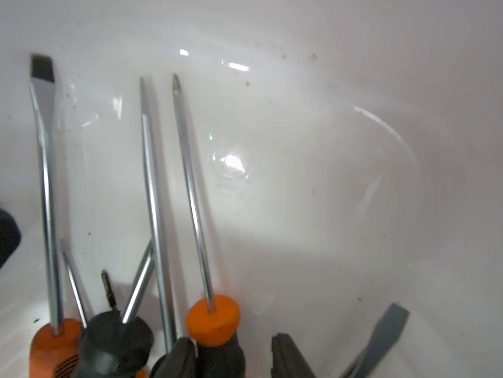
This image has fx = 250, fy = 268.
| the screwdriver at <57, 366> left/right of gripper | left |
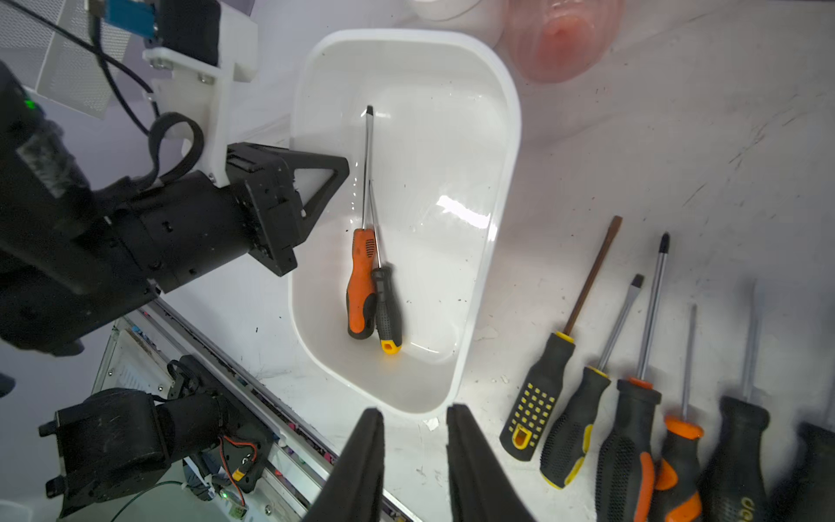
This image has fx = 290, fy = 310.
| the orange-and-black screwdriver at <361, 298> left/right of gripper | left |
